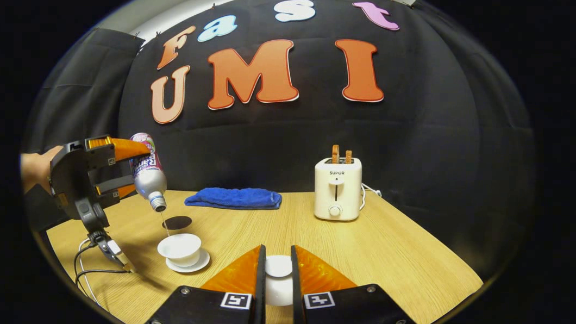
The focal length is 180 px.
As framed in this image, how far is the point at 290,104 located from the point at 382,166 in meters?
0.42

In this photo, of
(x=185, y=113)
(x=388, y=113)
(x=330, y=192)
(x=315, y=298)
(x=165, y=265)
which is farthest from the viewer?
(x=185, y=113)

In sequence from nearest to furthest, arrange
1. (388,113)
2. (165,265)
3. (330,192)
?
(165,265)
(330,192)
(388,113)

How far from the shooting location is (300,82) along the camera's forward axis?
554 millimetres

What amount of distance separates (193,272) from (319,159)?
552mm

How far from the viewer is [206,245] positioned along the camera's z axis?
12.36 inches

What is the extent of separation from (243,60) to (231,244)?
73.2cm

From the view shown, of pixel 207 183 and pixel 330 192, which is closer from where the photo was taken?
pixel 330 192

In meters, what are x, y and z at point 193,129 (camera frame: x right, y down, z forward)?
(-0.421, -0.171, 0.687)

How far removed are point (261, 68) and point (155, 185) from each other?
58.3 cm

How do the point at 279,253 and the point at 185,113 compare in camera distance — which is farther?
the point at 185,113

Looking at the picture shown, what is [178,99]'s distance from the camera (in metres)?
0.68

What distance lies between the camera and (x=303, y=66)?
1.751 feet

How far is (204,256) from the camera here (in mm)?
244

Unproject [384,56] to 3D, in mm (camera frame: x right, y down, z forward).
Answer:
(358, -439, 447)

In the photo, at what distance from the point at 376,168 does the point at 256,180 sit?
1.545ft

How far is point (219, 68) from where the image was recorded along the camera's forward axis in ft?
2.01

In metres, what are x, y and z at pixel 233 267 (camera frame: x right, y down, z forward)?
(-0.038, 0.085, 0.099)

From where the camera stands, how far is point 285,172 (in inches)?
26.38

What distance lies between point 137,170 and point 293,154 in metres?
0.51

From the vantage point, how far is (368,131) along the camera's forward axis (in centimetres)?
55.2

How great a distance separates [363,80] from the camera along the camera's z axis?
49.4cm

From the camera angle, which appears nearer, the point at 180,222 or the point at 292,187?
the point at 180,222
